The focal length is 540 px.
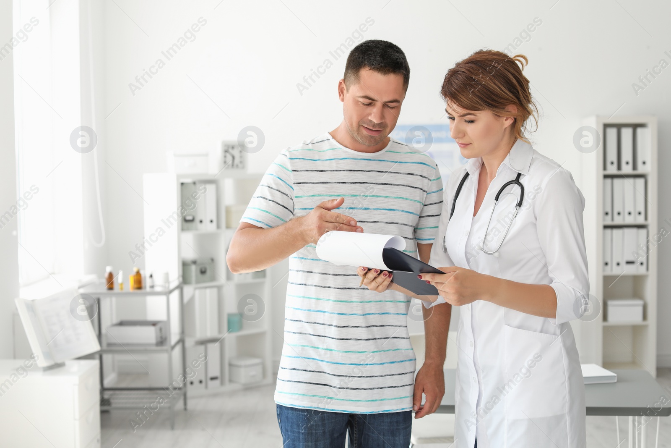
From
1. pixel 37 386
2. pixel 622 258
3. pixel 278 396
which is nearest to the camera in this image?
pixel 278 396

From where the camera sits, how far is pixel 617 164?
174 inches

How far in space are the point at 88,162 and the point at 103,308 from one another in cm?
119

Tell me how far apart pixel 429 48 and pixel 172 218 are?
102 inches

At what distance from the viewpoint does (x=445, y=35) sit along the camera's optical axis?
4.65 meters

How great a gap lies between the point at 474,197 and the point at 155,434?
2.88 m

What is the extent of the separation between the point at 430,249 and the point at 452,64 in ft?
11.4

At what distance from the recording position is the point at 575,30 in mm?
4660

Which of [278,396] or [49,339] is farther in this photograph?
[49,339]

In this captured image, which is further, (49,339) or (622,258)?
(622,258)

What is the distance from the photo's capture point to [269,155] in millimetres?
4629

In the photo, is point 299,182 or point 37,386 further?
point 37,386

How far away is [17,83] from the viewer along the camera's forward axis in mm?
3816

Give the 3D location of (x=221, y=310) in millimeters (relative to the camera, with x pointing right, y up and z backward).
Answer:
(-894, -681, -4223)

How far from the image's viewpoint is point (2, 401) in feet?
8.84

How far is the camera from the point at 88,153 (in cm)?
438

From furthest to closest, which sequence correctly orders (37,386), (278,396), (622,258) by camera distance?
(622,258), (37,386), (278,396)

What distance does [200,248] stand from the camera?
4242 mm

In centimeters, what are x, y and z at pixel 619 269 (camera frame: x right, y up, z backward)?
(233, -37, -442)

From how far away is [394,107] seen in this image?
1461 millimetres

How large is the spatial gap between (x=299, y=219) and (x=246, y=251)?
0.18 meters

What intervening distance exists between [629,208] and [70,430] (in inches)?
169

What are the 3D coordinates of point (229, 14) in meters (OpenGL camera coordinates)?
(-0.91, 1.80, -4.61)
